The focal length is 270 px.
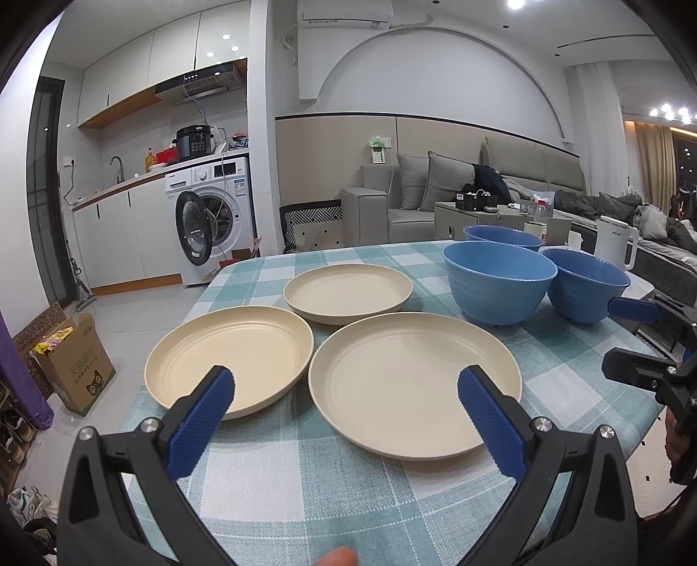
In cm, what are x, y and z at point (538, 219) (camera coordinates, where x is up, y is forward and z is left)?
(29.1, 87.7, -79.8)

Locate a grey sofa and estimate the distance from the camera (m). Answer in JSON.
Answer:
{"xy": [414, 205], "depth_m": 1.982}

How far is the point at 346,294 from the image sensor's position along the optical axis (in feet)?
1.436

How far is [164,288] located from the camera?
174.5 centimetres

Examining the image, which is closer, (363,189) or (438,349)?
(438,349)

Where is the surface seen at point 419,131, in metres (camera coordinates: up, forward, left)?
(1.418, 2.040, -0.658)

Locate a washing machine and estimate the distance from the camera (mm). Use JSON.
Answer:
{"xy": [209, 224], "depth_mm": 1312}

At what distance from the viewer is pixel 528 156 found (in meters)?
2.116

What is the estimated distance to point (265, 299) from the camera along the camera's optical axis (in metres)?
0.436

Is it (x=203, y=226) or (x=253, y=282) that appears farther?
(x=203, y=226)

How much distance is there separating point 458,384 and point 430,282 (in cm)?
37.7

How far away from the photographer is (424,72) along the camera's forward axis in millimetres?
1814

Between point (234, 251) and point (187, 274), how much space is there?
1.332ft

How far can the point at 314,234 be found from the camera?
2.292m

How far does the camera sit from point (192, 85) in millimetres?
1393

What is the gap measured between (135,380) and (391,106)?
2.635 metres

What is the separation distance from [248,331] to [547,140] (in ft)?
11.938

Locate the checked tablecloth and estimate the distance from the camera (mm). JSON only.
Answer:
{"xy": [279, 462], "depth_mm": 168}

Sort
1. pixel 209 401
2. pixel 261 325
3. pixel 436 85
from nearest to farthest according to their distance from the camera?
1. pixel 209 401
2. pixel 261 325
3. pixel 436 85

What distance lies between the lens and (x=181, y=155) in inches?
56.62
